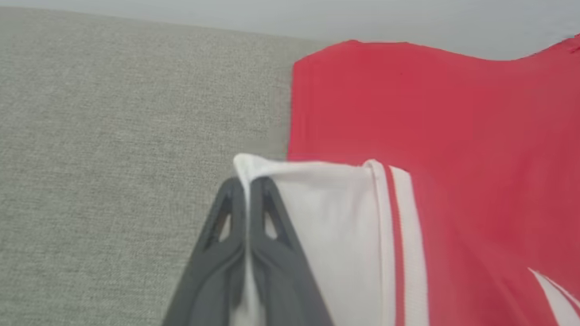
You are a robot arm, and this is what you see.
**Which is closest to the camera between the spot at [86, 30] and the garment at pixel [516, 164]?**
garment at pixel [516, 164]

**How much greater is the camera distance to the spot at [17, 34] than to the spot at [226, 277]? Measure in meters.**
0.244

**Is the spot at [309, 306] farther from the camera than the spot at [570, 25]? Answer yes or no.**
no

**Depth estimate for the spot at [251, 26], please. Measure in meters.**
0.566

**What's the z-distance of the spot at [99, 96] from the camera? Measure in meters.**
0.260

**I want to know how far the spot at [309, 306] is from the garment at pixel [516, 164]. Measure in meters.**
0.249

